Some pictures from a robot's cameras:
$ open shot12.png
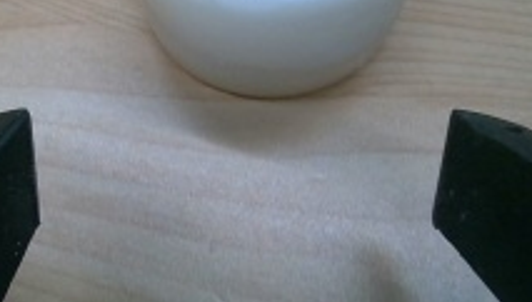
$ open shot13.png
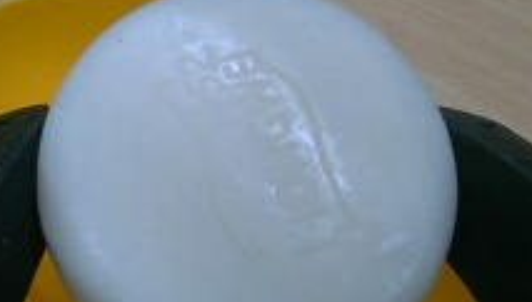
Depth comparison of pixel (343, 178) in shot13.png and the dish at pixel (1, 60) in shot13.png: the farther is the dish at pixel (1, 60) in shot13.png.
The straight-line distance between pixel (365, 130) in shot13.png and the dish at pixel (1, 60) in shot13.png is 90 mm.
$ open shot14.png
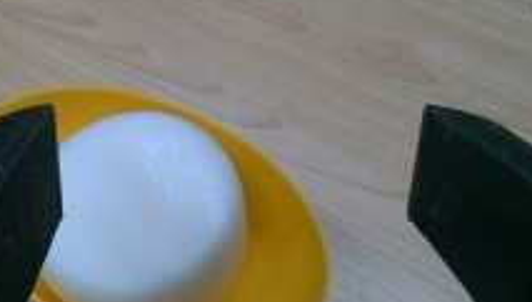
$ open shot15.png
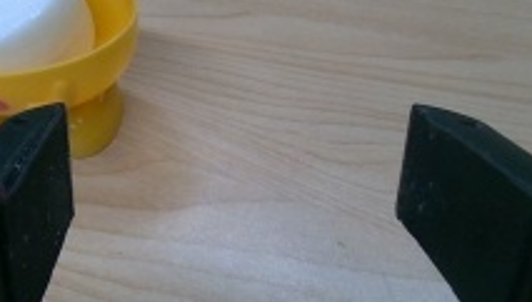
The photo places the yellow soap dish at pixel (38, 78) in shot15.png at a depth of 178 mm.
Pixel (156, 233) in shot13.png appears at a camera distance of 62 mm.
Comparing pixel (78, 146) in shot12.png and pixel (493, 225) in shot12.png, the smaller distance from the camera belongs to pixel (493, 225) in shot12.png.
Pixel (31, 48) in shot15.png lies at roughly 184 mm from the camera.
